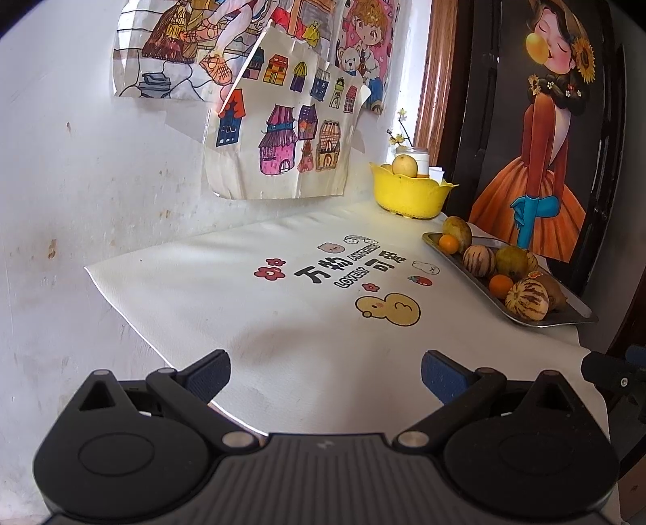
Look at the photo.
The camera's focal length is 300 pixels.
How much distance separates the camera from pixel 340,61 (cm)? No need to be exact.

The depth is 46 cm.

If you measured from the camera, would pixel 273,280 or pixel 108,299 be closer?

Pixel 108,299 is nearer.

How far would I have to move to get from pixel 273,280 to pixel 340,61 in a straight line (cm)? No need to be exact.

approx 46 cm

From the camera's viewpoint, is pixel 516,326 closer in than pixel 195,231? True or false?

true

Which is farther away in this picture, pixel 120,395 or pixel 157,352?

My answer is pixel 157,352.

